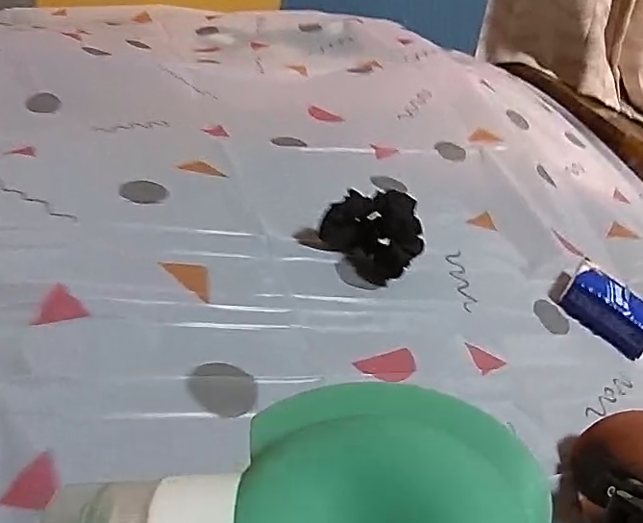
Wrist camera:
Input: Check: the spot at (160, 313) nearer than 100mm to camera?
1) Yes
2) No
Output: 2) No
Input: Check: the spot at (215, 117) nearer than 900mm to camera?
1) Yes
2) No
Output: 1) Yes
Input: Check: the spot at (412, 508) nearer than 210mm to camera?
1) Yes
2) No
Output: 1) Yes
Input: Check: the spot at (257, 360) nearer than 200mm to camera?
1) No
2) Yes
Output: 1) No
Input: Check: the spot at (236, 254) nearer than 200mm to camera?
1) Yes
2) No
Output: 2) No
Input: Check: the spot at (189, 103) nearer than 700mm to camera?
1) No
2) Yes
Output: 2) Yes
